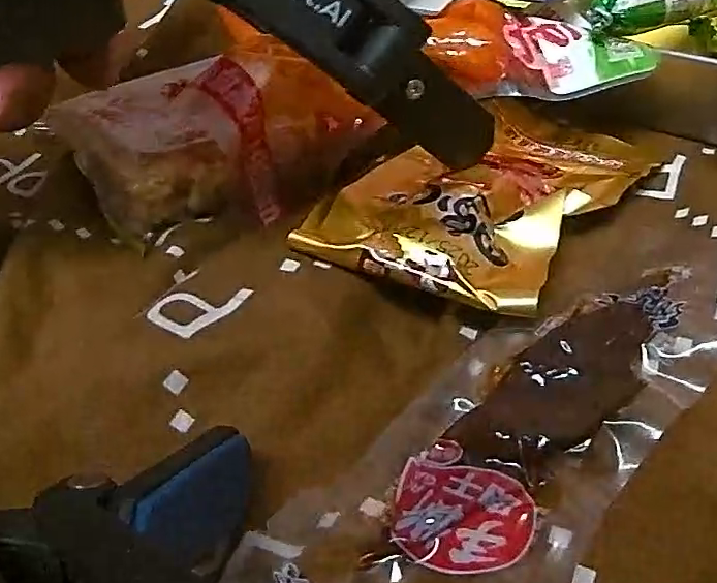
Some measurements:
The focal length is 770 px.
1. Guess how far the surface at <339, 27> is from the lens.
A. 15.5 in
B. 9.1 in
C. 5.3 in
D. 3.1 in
C.
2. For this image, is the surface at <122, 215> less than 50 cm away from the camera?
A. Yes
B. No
A.
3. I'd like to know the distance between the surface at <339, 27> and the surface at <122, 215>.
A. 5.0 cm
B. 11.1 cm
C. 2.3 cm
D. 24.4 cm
B.
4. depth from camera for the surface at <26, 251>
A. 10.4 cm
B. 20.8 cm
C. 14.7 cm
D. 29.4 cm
B.
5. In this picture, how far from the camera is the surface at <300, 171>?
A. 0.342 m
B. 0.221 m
B.
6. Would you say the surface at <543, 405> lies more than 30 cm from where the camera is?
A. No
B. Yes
A.
